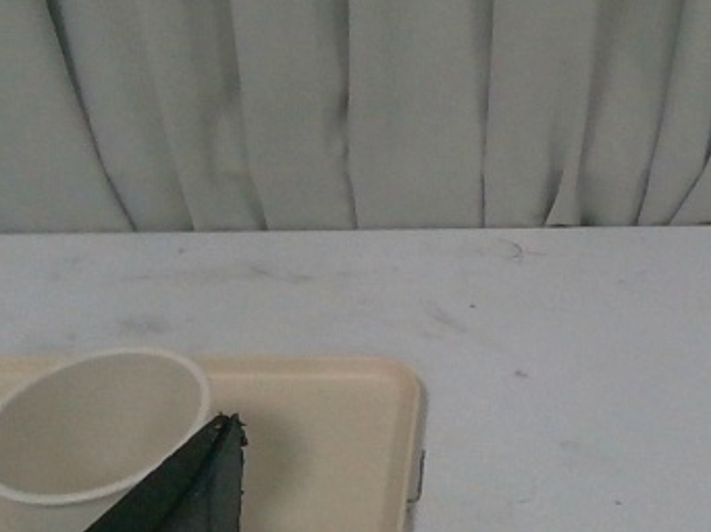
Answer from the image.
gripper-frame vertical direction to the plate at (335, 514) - down
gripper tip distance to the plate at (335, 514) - 34.6 centimetres
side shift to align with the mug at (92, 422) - left 19.5 centimetres
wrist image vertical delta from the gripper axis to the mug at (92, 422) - down 20.6 centimetres
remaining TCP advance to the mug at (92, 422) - 22.0 centimetres
